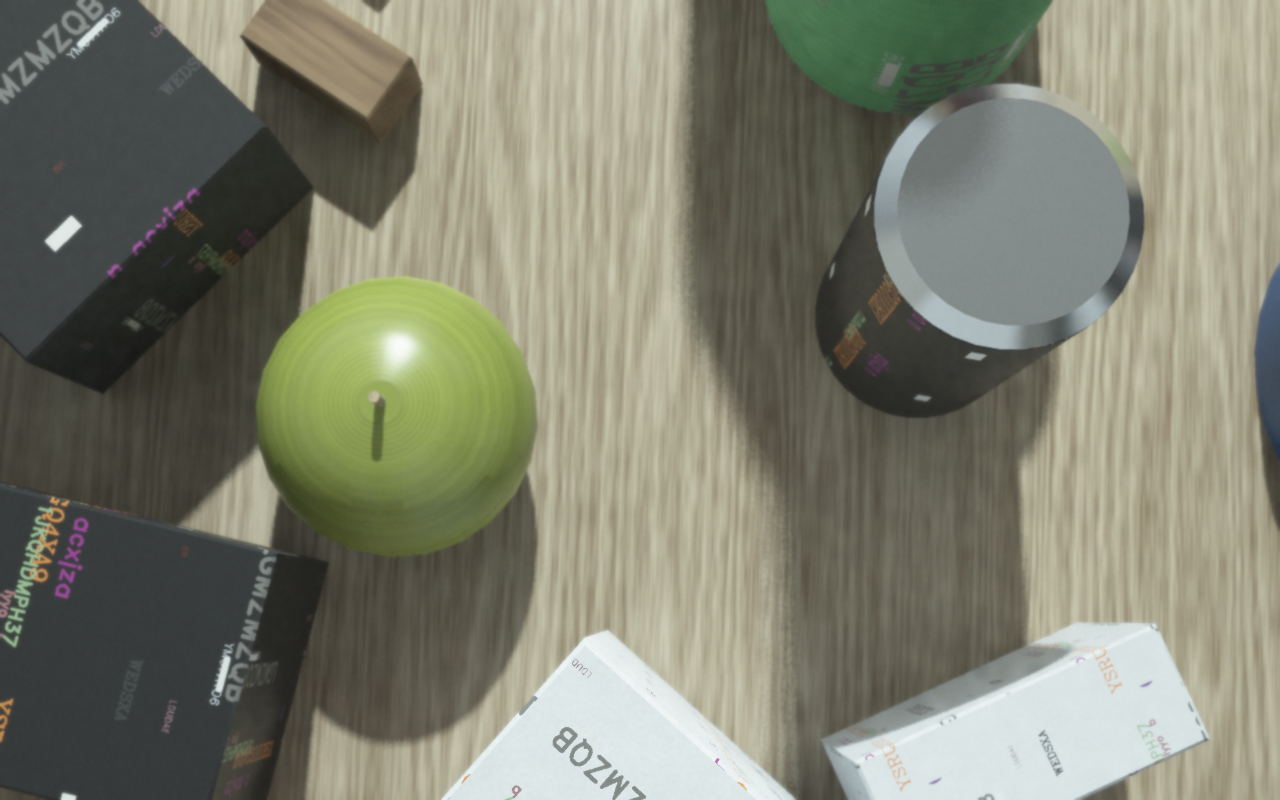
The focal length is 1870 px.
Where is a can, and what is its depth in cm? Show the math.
Position in the image: (978, 249)
Edges: (898, 138), (1040, 356)
Apparent size = sqrt((1040 - 898)^2 + (356 - 138)^2) = 260 px
True size: about 5.1 cm
Distance = focal length * true size / apparent size = 1870 * 5.1 / 260 = 36.7 cm
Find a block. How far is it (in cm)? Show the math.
Position in the image: (334, 62)
Edges: (259, 10), (405, 107)
Apparent size = sqrt((405 - 259)^2 + (107 - 10)^2) = 175 px
True size: about 4.5 cm
Distance = focal length * true size / apparent size = 1870 * 4.5 / 175 = 48.1 cm
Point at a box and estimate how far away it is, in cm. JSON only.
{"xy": [1029, 723], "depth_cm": 40.8}
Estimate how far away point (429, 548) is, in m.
0.451
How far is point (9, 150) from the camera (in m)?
0.436
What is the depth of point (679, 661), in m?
0.485
